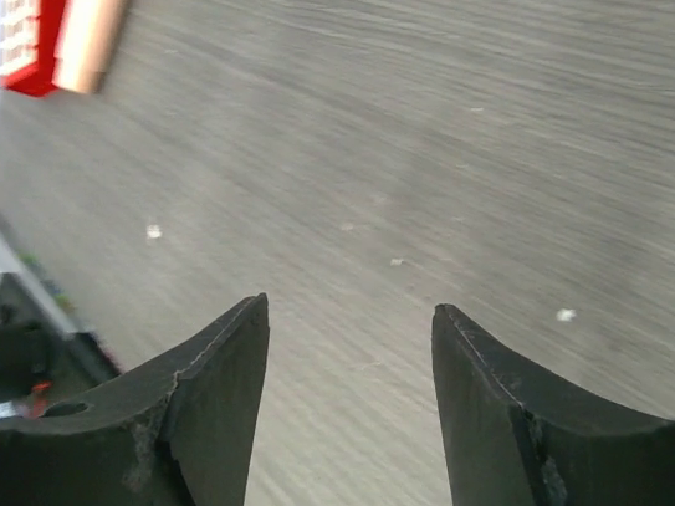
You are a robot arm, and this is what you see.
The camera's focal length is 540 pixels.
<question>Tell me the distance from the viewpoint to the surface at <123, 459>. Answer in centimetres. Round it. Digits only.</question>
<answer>6</answer>
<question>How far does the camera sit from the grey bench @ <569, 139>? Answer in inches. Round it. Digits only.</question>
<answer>8</answer>
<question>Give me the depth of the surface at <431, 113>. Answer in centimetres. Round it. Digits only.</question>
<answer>25</answer>
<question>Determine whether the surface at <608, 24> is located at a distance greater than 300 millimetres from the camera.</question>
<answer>no</answer>
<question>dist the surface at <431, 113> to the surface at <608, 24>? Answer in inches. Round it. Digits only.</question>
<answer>3</answer>
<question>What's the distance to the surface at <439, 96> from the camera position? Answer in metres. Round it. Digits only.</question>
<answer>0.25</answer>
